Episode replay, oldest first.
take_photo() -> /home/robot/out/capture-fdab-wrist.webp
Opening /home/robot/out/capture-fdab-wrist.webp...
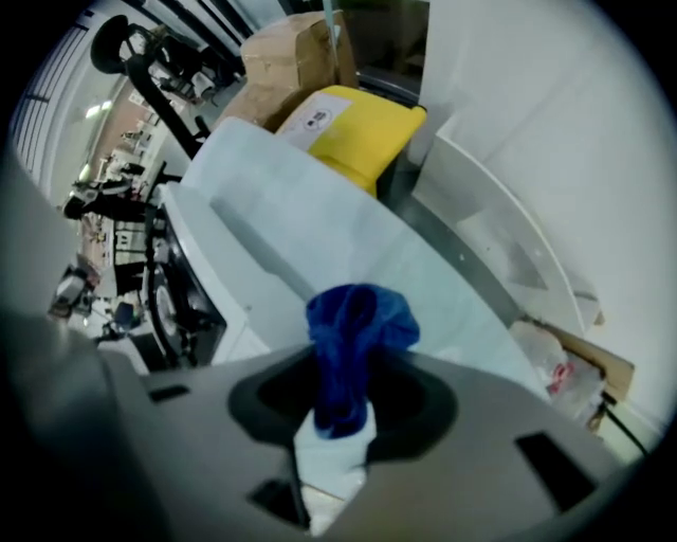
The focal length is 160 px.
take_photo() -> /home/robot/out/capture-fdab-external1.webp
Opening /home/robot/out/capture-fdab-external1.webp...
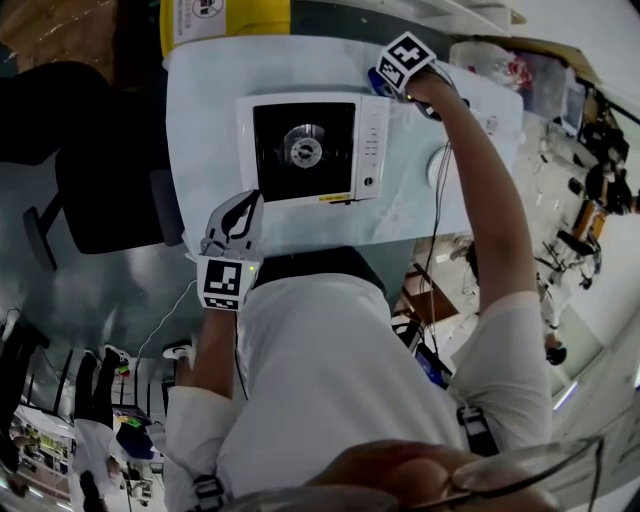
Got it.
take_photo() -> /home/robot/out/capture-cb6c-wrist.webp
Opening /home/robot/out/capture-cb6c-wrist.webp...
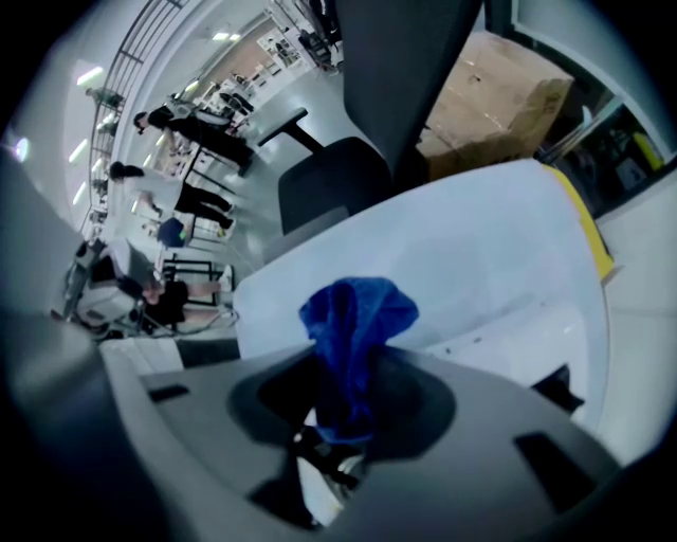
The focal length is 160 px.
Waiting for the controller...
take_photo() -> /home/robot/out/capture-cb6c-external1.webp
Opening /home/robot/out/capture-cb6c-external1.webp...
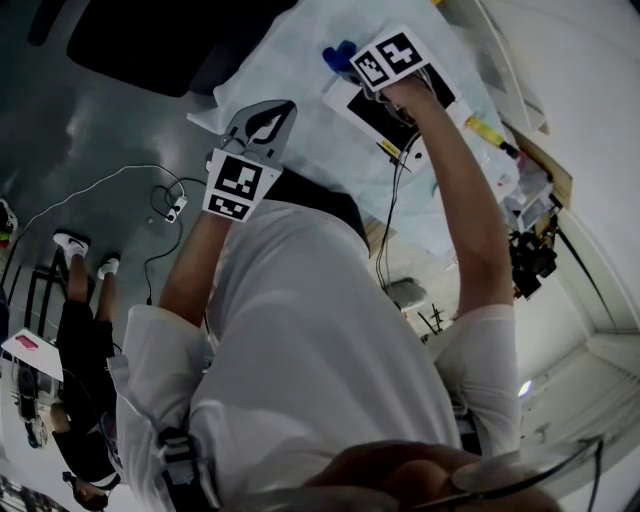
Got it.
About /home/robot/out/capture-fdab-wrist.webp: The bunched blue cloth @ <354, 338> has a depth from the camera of 9 centimetres.
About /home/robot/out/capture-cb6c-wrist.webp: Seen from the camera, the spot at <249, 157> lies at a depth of 186 centimetres.
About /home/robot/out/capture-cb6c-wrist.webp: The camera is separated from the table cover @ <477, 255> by 14 centimetres.
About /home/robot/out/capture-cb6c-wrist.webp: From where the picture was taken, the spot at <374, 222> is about 19 centimetres away.
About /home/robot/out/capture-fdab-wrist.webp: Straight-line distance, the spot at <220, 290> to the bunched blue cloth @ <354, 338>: 11 centimetres.
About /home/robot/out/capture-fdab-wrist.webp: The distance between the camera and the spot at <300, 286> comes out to 18 centimetres.
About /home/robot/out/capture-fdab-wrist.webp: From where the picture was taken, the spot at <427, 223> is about 80 centimetres away.
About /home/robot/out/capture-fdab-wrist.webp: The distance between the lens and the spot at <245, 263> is 15 centimetres.
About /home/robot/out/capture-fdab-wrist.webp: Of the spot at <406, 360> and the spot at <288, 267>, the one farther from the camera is the spot at <288, 267>.
